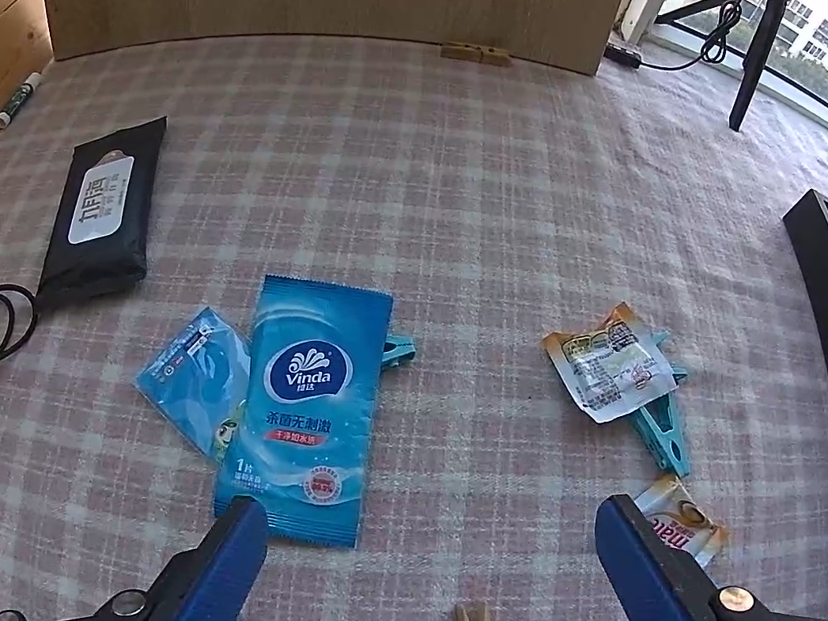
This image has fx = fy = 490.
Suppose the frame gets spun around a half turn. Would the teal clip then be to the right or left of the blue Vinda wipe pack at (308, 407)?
left
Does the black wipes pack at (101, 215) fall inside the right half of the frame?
no
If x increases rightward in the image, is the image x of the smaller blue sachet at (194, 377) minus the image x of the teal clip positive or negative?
negative
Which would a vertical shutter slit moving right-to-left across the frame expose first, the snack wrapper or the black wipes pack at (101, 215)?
the snack wrapper
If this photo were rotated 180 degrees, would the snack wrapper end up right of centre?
no
